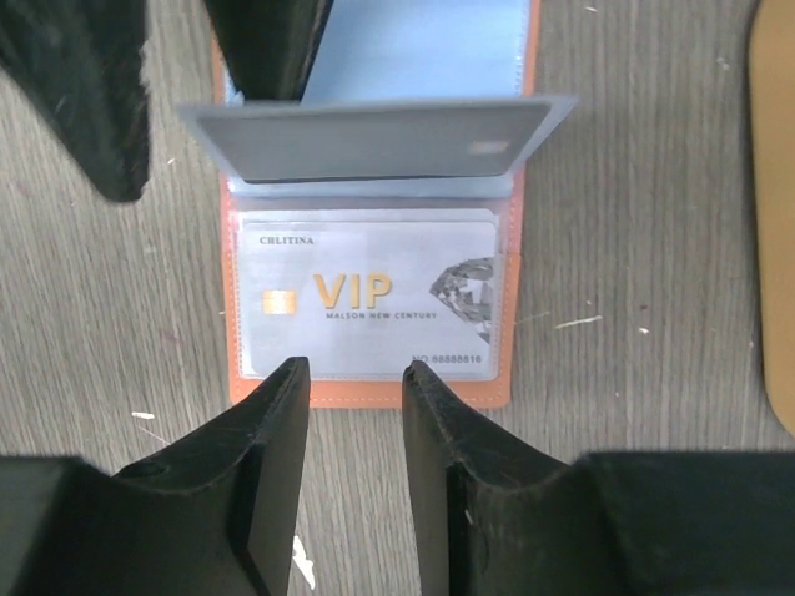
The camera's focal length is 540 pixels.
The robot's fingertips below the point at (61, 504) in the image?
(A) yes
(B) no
(B)
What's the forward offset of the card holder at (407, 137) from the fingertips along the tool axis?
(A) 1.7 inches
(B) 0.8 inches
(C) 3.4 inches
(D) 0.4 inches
(A)
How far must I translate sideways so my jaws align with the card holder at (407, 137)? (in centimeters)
Right 1.5 centimeters
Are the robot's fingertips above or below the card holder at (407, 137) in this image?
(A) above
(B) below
(B)
